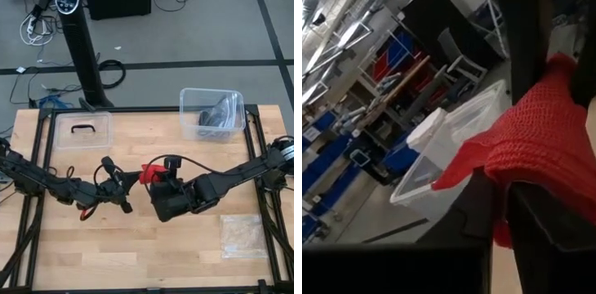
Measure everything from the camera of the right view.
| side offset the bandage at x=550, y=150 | 13 millimetres to the right |
